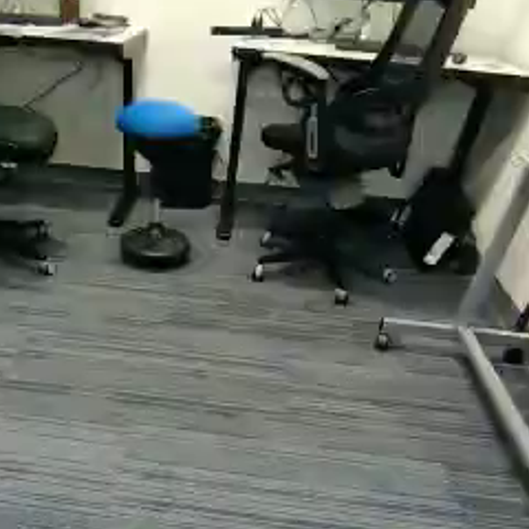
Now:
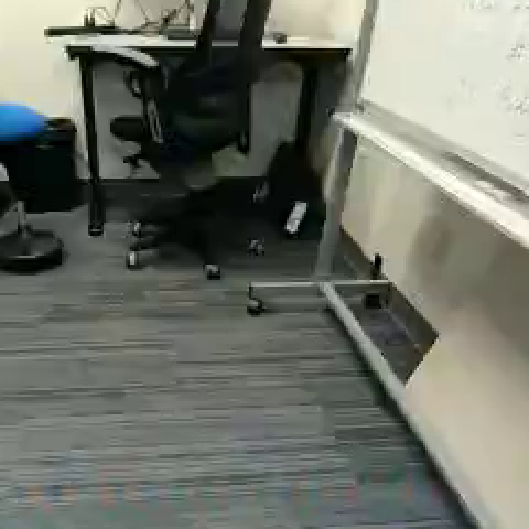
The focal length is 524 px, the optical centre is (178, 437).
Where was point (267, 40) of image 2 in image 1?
[447, 61]
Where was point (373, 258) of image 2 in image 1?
[523, 309]
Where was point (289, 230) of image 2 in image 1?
[428, 262]
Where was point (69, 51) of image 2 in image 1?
[234, 53]
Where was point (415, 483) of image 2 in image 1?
out of view
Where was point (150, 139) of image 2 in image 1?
[304, 152]
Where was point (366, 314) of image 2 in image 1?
[507, 369]
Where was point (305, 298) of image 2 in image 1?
[440, 341]
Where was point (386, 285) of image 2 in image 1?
out of view
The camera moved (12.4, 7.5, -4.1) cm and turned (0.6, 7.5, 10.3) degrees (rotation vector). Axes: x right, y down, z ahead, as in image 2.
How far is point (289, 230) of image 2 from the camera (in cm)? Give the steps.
In image 1: (428, 262)
Lens distortion: small
Corrected for the turn = (428, 262) rotated by (-0.6, -7.5, -10.3) degrees = (316, 242)
Disparity in x = 316 − 289 = 27 px
Pixels from centre = 316 − 178 = 138 px
Depth = (focal length × move right − pixels from centre × move ahead) / disparity = (524 × 12.4 − 138 × (-4.1)) / 27 = (6497.6 − (-565.8)) / 27 = 7063.4 / 27 = 261.6 cm
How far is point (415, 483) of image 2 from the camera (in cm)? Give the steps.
In image 1: out of view, so can't triangulate
Depth ≈ 138.7 cm
